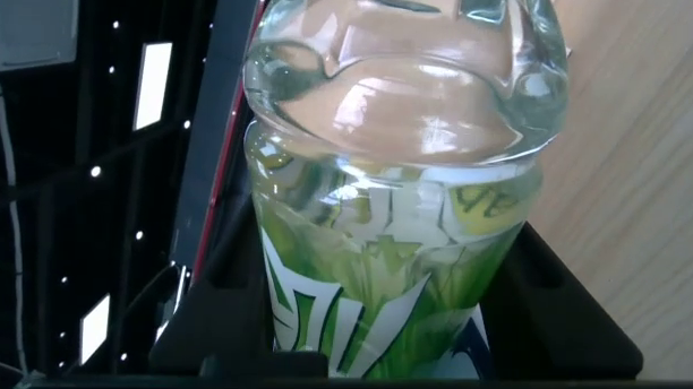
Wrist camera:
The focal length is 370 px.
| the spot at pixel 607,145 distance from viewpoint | 24 centimetres |
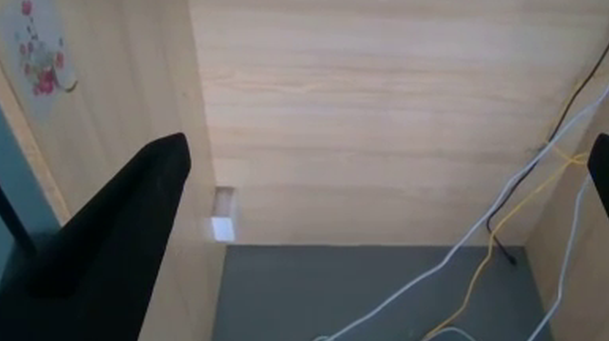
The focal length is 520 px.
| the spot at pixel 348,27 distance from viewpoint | 84 centimetres |
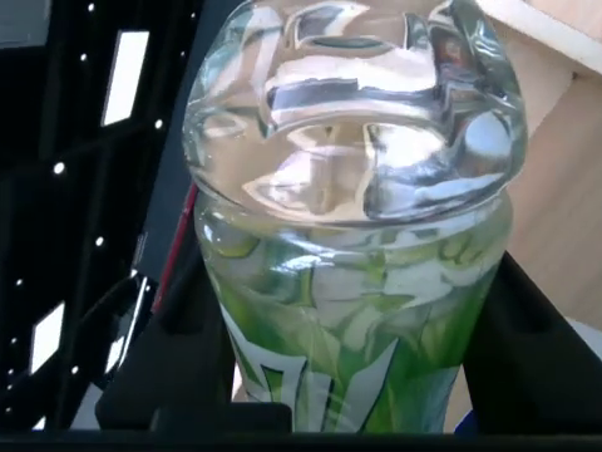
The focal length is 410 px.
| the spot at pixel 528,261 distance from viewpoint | 38 centimetres |
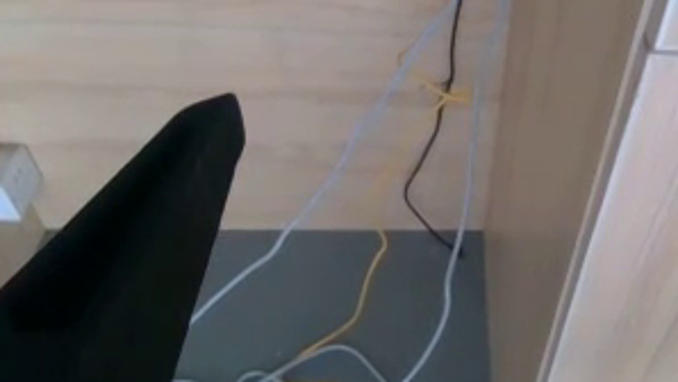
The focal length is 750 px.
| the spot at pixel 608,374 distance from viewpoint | 63 centimetres |
